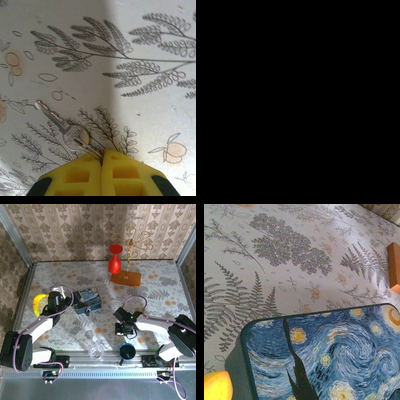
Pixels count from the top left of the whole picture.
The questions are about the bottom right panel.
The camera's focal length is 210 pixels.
How far forward until the jaws are level with the blue swirl-painted tin located at (x=335, y=362)? No need to be exact.
Answer: 58 millimeters
How far across, left or right, is the blue swirl-painted tin located at (x=335, y=362) from the jaws? No need to be exact.
Answer: right: 5 millimeters
